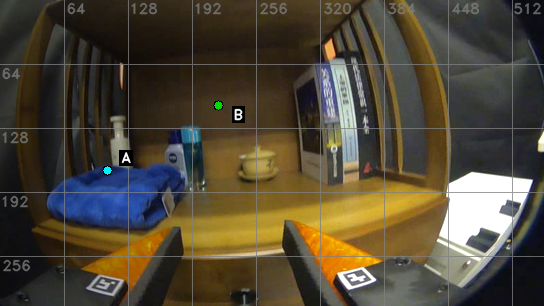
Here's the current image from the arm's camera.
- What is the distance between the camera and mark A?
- Somewhere near 293 mm.
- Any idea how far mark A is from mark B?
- approx 317 mm
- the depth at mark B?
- It's about 520 mm away.
